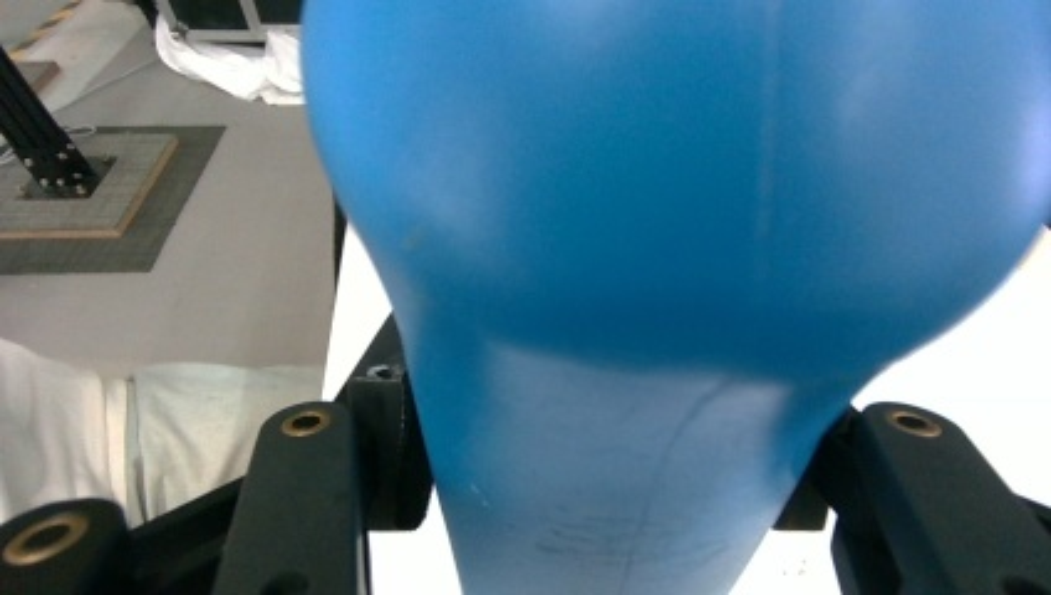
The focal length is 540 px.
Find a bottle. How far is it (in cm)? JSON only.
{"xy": [670, 249], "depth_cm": 4.2}
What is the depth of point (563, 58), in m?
0.04
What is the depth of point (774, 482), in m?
0.07
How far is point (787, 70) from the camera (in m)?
0.04
